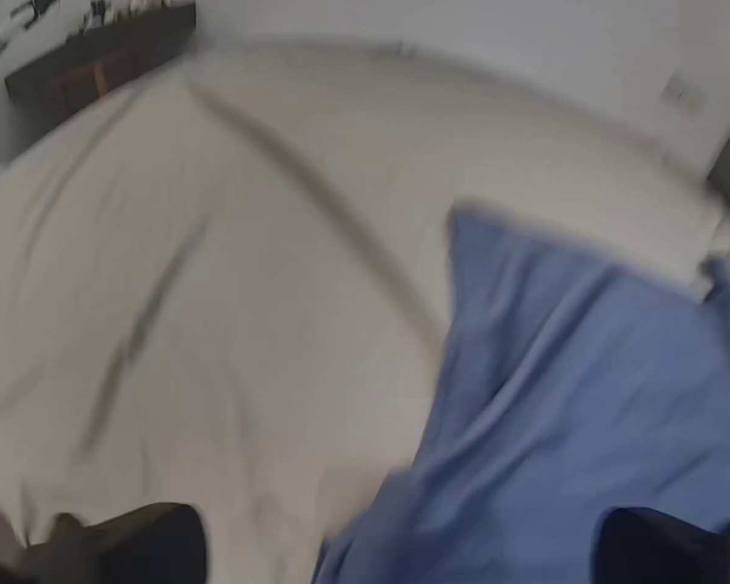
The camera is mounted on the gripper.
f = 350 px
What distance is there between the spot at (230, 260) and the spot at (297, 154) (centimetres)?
22.1cm

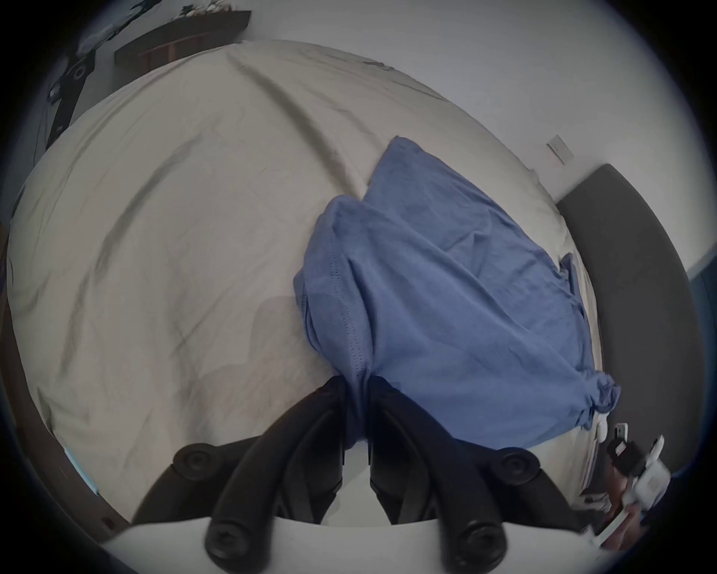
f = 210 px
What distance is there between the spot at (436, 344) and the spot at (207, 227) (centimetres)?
19.8cm

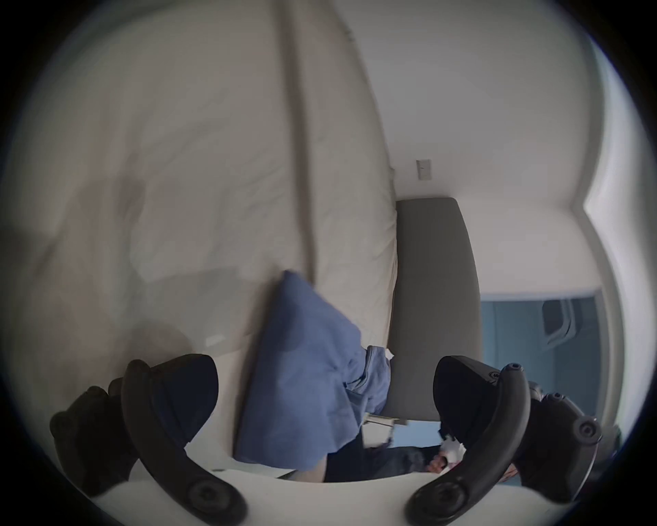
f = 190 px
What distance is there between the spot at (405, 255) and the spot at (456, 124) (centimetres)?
95.4cm

